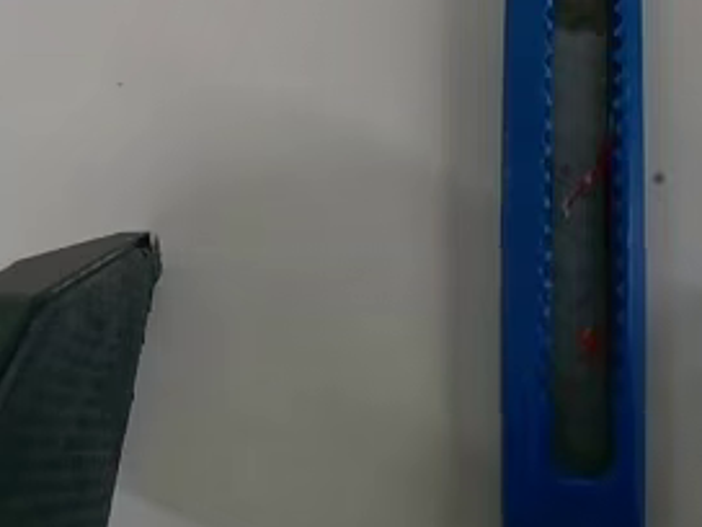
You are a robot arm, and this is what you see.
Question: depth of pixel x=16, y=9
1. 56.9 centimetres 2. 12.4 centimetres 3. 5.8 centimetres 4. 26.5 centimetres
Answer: 2

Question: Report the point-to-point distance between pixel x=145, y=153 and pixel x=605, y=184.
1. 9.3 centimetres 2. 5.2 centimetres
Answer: 2

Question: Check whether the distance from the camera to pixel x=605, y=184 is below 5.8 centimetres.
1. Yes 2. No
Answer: 2

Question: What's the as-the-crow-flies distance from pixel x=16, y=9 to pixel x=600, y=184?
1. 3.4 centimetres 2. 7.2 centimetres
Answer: 2

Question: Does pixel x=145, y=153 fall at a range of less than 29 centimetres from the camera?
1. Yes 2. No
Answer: 1

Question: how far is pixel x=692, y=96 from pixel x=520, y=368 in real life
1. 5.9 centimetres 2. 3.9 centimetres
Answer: 2

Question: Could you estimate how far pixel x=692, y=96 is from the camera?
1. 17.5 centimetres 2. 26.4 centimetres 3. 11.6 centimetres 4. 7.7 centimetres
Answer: 3

